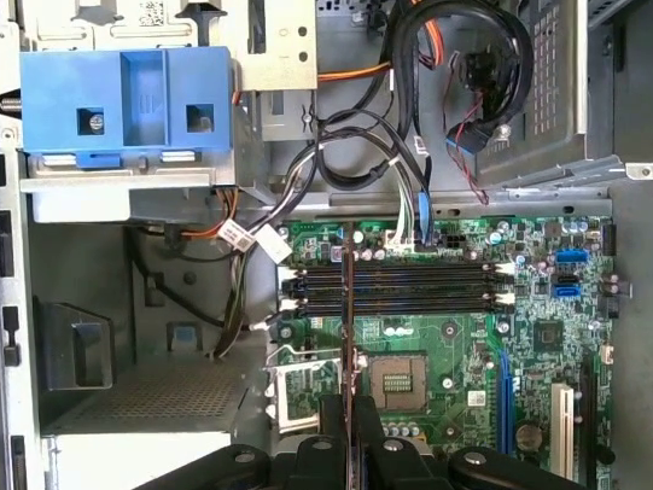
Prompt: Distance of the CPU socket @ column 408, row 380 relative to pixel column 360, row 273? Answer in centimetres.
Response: About 8.7 cm.

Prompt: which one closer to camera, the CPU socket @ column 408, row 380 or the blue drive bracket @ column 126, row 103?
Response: The blue drive bracket.

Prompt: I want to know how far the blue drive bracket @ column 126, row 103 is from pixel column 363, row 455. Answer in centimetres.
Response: About 15.5 cm.

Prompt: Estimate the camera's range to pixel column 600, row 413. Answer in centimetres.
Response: About 35.1 cm.

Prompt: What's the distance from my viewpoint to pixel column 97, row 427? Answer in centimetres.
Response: About 20.8 cm.

